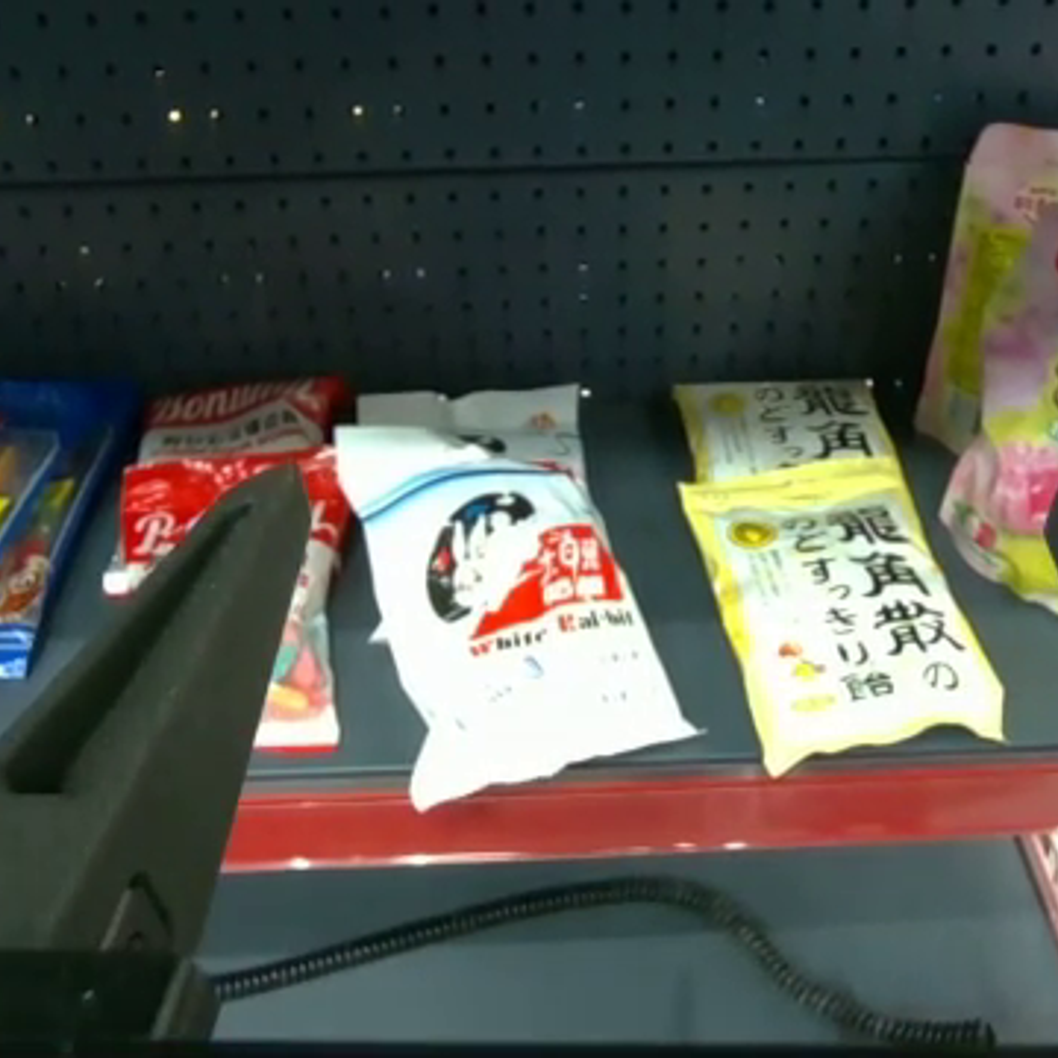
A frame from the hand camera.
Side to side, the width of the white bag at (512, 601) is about 0.12 metres.
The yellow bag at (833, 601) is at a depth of 0.50 metres.
